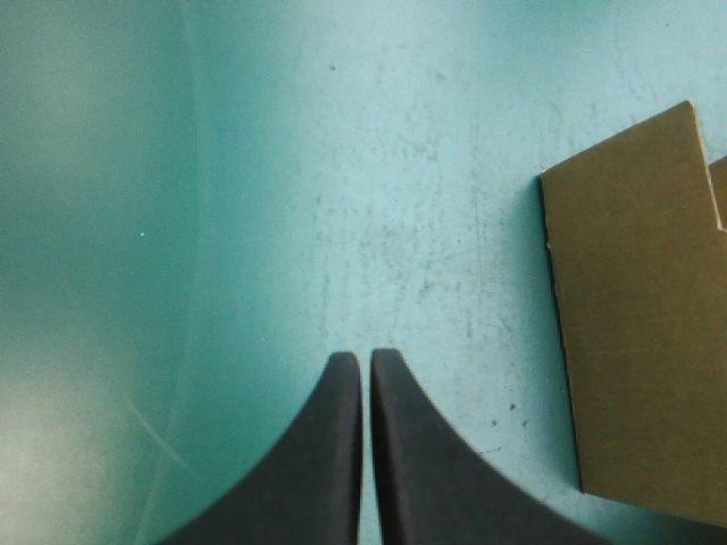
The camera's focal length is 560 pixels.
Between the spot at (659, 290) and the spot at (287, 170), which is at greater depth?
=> The spot at (287, 170)
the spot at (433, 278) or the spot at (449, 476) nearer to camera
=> The spot at (449, 476)
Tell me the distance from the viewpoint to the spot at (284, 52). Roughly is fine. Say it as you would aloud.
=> Thirty-two centimetres
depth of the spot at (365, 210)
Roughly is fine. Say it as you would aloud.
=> Thirty-one centimetres
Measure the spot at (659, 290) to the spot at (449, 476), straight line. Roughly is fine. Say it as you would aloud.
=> Twenty-one centimetres
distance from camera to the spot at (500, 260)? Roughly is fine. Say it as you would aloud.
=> Thirty-one centimetres
